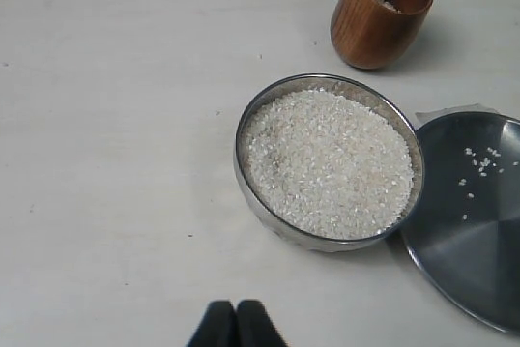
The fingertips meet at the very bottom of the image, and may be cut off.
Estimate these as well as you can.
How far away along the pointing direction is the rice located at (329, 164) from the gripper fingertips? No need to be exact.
244mm
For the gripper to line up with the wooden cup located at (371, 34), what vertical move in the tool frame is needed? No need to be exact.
Up: 69mm
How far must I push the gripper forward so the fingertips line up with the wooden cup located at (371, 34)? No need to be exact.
333mm
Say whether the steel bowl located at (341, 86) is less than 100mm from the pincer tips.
No
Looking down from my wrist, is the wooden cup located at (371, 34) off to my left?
No
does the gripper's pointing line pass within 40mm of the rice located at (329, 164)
No
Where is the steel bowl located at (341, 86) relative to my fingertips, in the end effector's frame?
Right: 85mm, up: 32mm, forward: 279mm
